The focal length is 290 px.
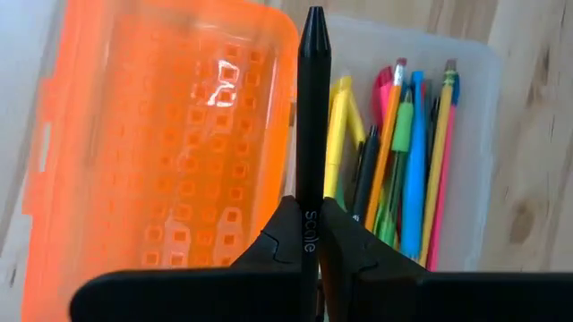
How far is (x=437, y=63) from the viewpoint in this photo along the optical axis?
8.91 inches

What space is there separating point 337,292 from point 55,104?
23.0cm

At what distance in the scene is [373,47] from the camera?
0.225 meters

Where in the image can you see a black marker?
(312, 107)

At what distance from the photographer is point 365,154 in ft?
0.664

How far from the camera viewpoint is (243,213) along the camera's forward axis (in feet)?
0.691

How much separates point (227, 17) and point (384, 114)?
0.428 ft

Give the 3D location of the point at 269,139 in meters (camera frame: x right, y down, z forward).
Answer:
(-0.014, -0.018, 0.214)

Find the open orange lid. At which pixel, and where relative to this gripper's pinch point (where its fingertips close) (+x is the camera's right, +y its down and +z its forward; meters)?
(162, 152), offset (-0.097, -0.027, 0.091)

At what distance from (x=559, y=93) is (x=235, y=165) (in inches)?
10.64

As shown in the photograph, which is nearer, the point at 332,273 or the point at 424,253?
the point at 332,273

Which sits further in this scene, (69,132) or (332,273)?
(69,132)

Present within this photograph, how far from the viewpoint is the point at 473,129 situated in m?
0.231

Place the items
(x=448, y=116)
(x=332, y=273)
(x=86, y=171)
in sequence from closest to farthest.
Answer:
(x=332, y=273)
(x=86, y=171)
(x=448, y=116)

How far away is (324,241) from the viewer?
0.291ft

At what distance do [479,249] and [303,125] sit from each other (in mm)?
220

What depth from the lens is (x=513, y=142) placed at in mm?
233

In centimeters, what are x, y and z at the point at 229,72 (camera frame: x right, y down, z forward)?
(-4.3, -6.6, 21.0)

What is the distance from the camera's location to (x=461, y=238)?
0.228 metres
